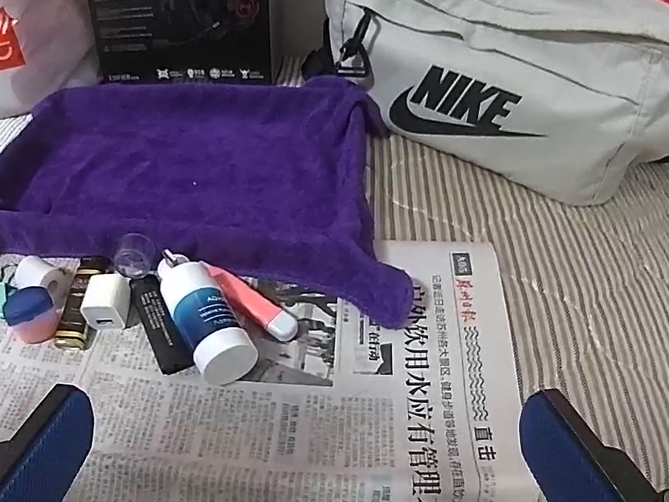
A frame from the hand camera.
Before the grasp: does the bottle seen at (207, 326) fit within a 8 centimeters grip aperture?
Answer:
Yep.
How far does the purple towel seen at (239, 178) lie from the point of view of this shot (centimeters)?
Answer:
Close to 42.3 centimeters.
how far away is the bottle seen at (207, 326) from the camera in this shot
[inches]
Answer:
Maybe 11.1 inches.
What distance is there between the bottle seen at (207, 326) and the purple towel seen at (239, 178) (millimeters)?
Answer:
approx 175 millimeters
